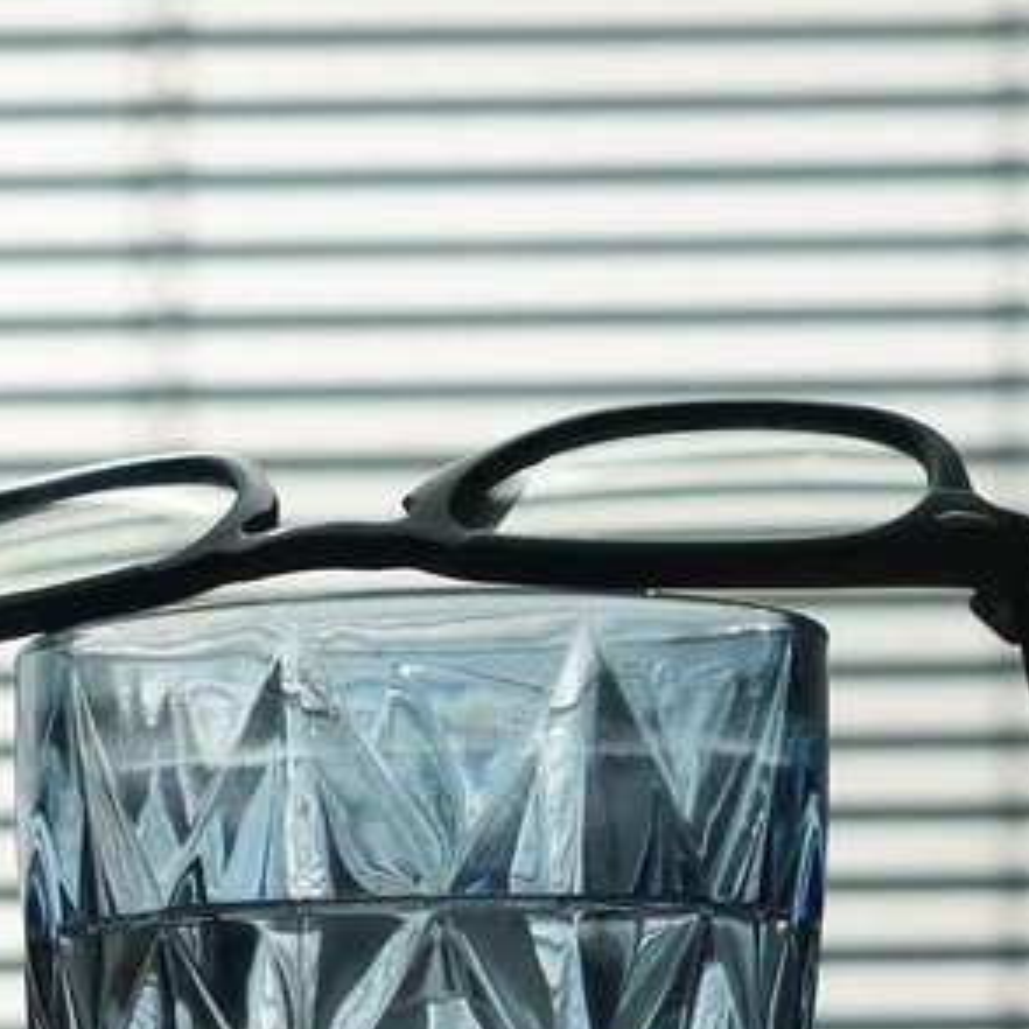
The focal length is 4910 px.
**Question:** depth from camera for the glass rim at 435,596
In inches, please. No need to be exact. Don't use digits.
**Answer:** nineteen inches

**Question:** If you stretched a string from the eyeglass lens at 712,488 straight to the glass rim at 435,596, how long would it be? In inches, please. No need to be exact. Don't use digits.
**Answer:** three inches

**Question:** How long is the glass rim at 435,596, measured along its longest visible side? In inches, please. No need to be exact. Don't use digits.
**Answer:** three inches

